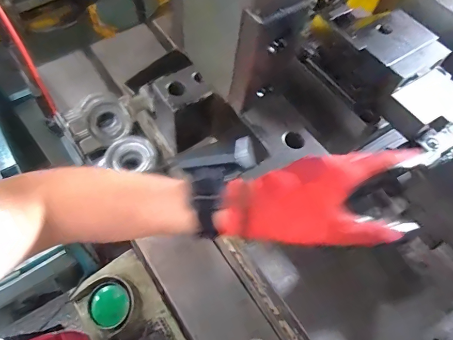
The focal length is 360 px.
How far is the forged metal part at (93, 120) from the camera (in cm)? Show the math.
Edges: (72, 136), (124, 106)
Actual span ≈ 11.7 cm
Span in pixels = sqrt((124 - 72)^2 + (136 - 106)^2) = 60 px
Depth = focal length * actual span / span in pixels = 360 * 11.7 / 60 = 70.2 cm
